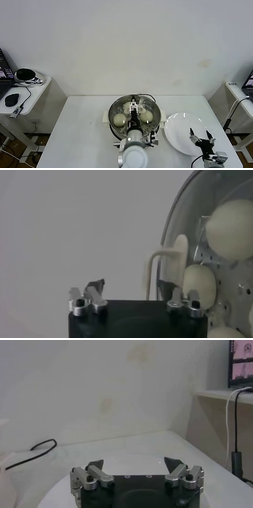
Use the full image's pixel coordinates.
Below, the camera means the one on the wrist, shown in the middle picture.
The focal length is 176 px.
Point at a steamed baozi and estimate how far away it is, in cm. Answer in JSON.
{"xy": [237, 228], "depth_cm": 25.5}
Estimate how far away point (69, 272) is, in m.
0.535
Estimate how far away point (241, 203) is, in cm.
25.0
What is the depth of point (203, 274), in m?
0.294
